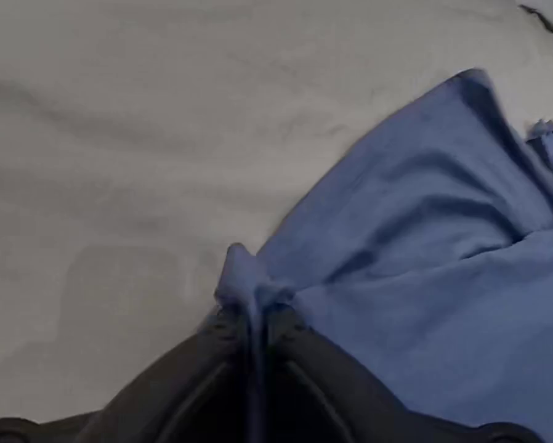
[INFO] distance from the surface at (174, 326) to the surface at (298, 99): 17.8 centimeters
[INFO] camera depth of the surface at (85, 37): 20.5 centimeters
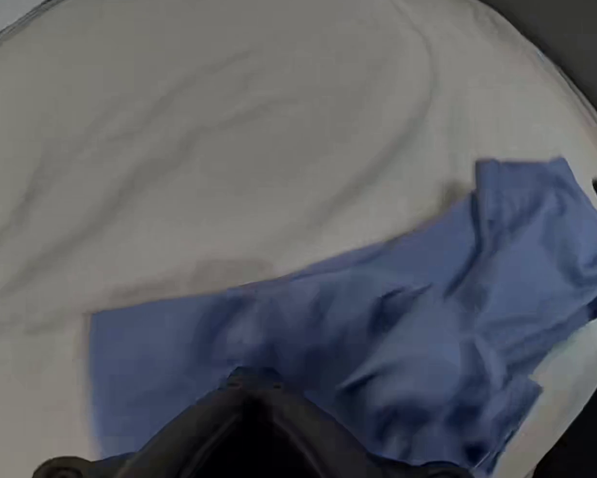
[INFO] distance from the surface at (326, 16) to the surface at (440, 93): 17.0 centimeters
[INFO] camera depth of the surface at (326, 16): 27.0 centimeters
